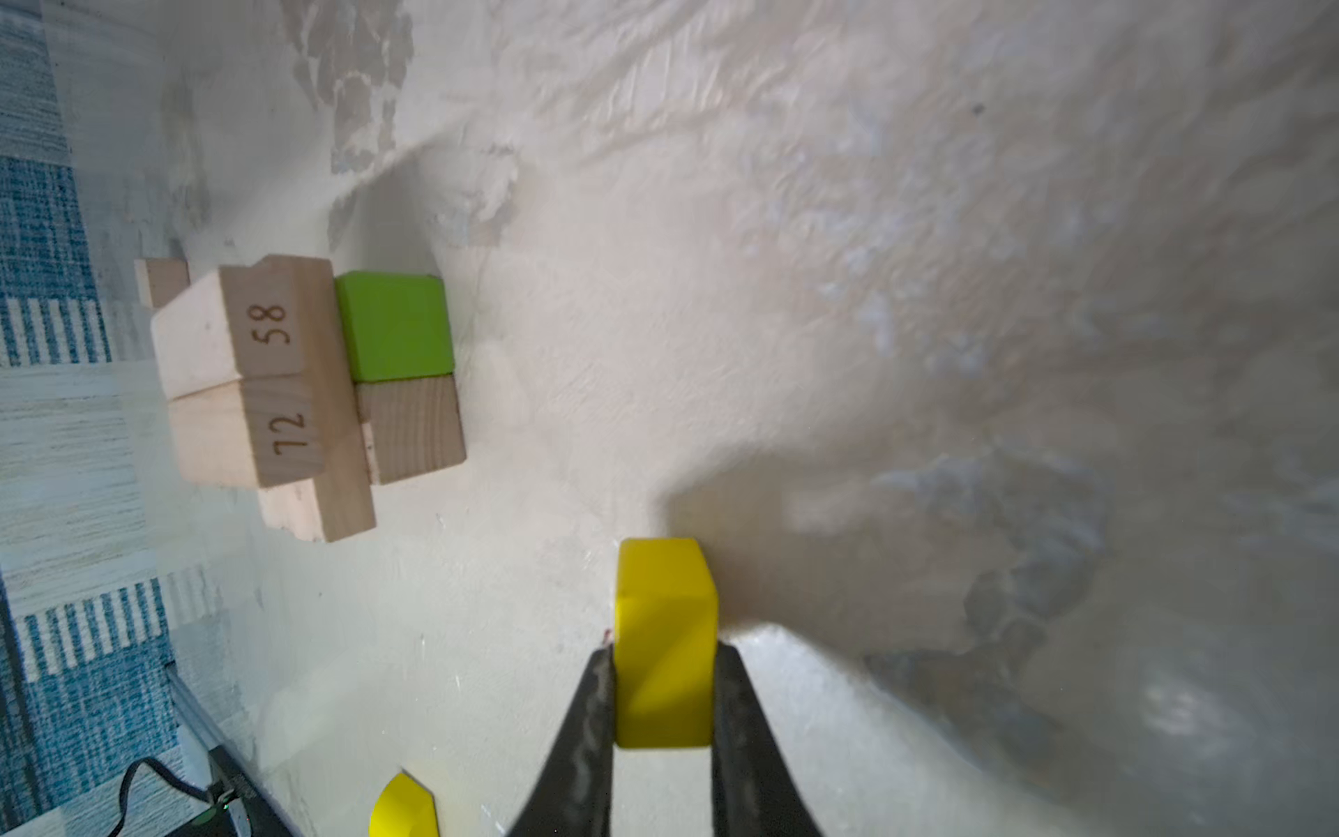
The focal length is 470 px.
If a tool sweeps the green brick at pixel (392, 306) rightward in the camera image, does the green brick at pixel (392, 306) get closer to the yellow block at pixel (667, 588)?
=> Yes
If the yellow block at pixel (667, 588) slid into the green brick at pixel (392, 306), which way would the green brick at pixel (392, 306) get knocked from the camera's view, right or left?
=> Left
If a depth image from this camera shows near things brighter, would the green brick at pixel (392, 306) appear brighter than the yellow block at pixel (667, 588)?
=> No
In standard image coordinates, where y grows downward, which of the yellow block at pixel (667, 588) or the green brick at pixel (392, 306) has the larger y value?
=> The yellow block
